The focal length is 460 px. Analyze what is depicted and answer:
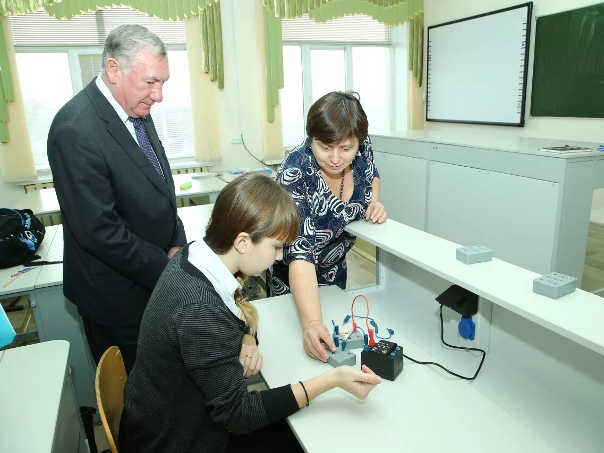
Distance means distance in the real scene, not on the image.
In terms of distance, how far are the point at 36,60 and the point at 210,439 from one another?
4.87m

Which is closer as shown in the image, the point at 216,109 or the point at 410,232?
the point at 410,232

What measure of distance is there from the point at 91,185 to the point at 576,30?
4620 millimetres

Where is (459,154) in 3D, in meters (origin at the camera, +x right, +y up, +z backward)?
(1.14, 0.52, -3.31)

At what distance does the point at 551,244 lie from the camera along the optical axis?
2640 mm

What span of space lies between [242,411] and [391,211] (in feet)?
11.1

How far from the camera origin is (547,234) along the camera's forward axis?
2.67 metres

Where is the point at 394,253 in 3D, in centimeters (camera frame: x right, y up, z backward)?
(30, -9, -145)

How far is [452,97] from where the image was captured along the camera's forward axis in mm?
5833

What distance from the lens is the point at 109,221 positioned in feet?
4.64

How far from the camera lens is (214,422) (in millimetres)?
1069

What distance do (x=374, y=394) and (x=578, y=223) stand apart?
2.16 meters

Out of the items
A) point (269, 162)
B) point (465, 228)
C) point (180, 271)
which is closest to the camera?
point (180, 271)

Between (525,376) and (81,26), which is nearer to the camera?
(525,376)

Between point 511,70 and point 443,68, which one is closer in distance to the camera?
point 511,70

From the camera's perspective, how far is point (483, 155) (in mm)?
3101

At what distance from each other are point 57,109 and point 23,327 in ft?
8.99

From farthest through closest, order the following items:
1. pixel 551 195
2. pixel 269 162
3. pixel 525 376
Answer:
pixel 269 162
pixel 551 195
pixel 525 376

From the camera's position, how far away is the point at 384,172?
419 centimetres

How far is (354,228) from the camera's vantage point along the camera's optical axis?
1725 mm

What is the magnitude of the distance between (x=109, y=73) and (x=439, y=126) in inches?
214

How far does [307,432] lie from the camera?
97 centimetres

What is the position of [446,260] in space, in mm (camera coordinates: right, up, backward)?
(421, -99, -1326)
